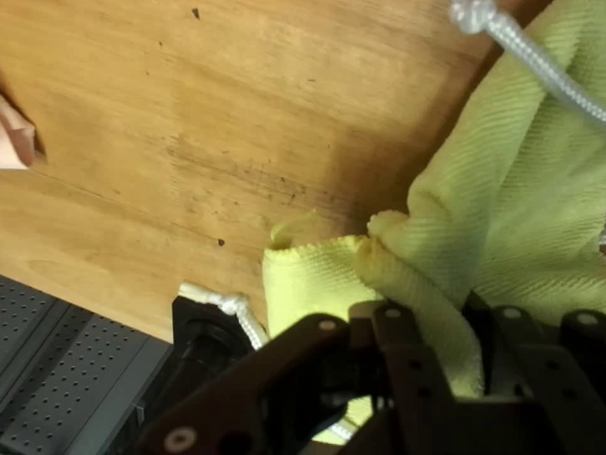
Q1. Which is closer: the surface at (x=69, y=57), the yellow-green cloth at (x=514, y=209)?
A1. The yellow-green cloth at (x=514, y=209) is in front.

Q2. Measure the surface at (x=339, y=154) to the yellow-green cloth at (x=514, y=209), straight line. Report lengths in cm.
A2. Close to 10.2 cm.

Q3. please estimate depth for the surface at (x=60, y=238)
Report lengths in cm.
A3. Somewhere near 37.9 cm.

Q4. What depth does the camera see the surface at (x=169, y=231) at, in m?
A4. I'd estimate 0.327 m.

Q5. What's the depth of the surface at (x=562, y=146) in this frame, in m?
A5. I'd say 0.151 m.

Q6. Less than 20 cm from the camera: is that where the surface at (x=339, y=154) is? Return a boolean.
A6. False

